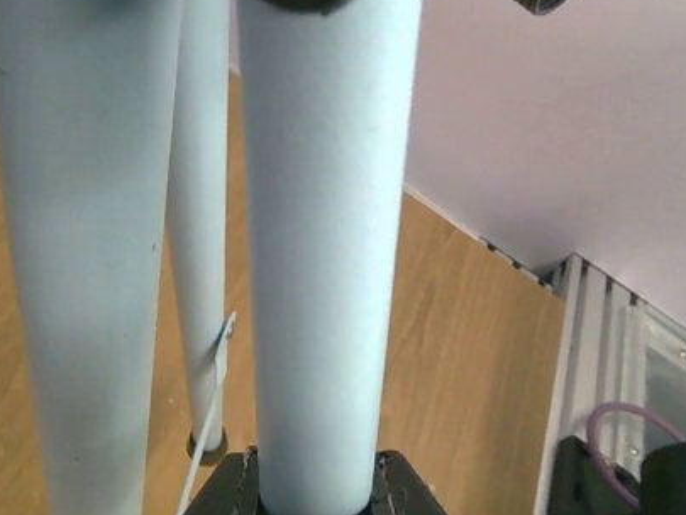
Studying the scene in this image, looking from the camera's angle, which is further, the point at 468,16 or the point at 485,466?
the point at 468,16

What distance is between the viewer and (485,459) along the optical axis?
46.6 cm

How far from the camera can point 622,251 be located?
2.088 ft

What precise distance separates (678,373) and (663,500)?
0.303 m

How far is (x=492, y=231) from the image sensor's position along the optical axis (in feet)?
2.194

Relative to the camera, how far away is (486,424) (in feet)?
1.590

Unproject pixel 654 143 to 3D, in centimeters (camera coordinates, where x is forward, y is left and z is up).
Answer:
(55.4, -25.5, 9.4)

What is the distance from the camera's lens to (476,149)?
2.008 feet

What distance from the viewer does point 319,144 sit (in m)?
0.052

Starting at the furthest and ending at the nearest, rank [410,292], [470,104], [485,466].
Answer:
[470,104] > [410,292] > [485,466]

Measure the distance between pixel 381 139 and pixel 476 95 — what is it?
0.551 meters

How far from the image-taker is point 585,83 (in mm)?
540

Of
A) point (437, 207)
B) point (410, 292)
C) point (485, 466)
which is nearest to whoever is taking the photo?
point (485, 466)

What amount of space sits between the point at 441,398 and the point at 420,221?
168 millimetres

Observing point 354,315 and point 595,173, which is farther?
point 595,173

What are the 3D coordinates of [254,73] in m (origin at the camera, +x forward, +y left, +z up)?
(0.051, 0.007, 0.014)

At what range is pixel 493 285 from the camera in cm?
57.9

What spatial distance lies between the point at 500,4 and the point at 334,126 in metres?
0.518

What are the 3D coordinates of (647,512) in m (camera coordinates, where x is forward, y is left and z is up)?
(0.365, -0.164, -0.137)

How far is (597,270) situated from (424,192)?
0.608 feet

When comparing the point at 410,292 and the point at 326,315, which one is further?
the point at 410,292

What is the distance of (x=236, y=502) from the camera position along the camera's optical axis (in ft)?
0.239

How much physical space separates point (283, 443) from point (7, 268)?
0.358 m
